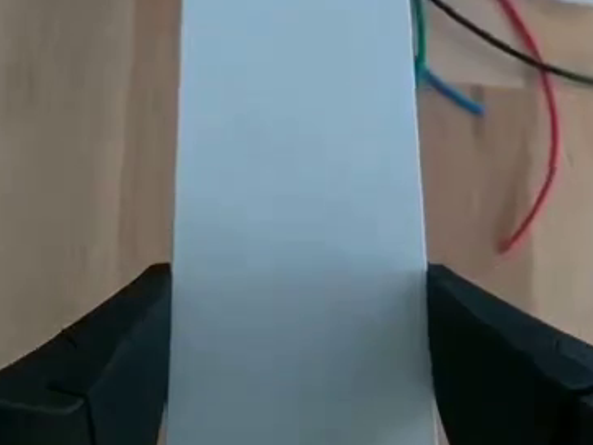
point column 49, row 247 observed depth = 6.1 inches
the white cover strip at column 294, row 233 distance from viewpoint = 4.0 inches
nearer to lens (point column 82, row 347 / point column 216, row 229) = point column 82, row 347
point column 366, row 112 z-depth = 4.2 inches
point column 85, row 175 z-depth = 6.3 inches
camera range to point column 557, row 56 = 7.3 inches
